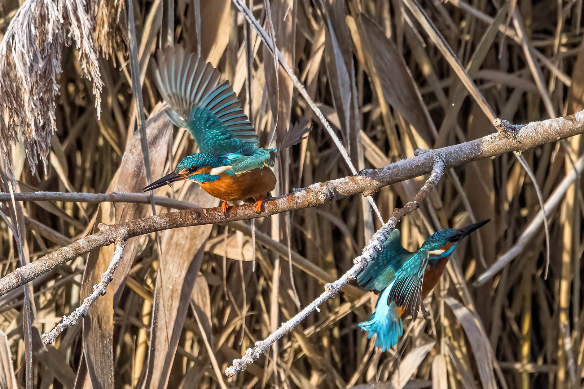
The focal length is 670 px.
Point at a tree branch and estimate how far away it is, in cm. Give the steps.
Pixel: (346, 277)
Edge pixels: (228, 375), (444, 167)
Apparent size = √((444 − 228)² + (375 − 167)²) = 300 px
Real size ≈ 20.5 cm
Distance from the camera = focal length × real size / apparent size = 670 × 20.5 / 300 = 45.8 cm
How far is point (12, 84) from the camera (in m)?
0.524
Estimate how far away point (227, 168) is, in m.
0.563
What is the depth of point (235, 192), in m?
0.567
